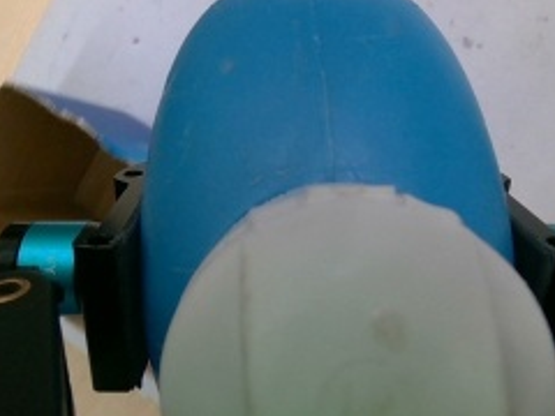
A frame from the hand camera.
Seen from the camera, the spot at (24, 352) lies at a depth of 6.1 centimeters.
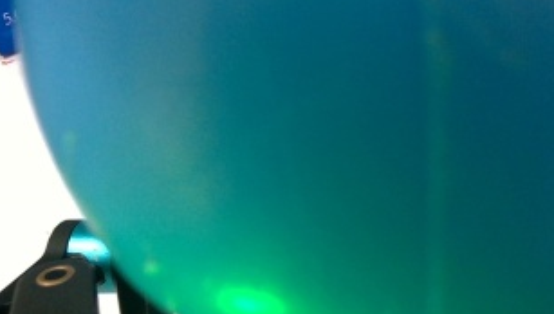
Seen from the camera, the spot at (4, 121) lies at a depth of 28.6 centimeters.
